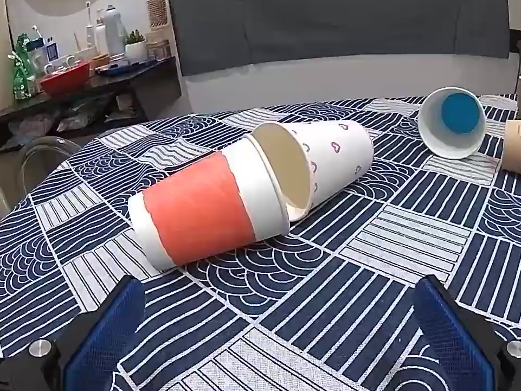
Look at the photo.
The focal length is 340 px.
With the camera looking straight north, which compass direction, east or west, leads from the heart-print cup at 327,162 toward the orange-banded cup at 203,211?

west

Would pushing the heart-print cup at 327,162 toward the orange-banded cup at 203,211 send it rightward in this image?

no

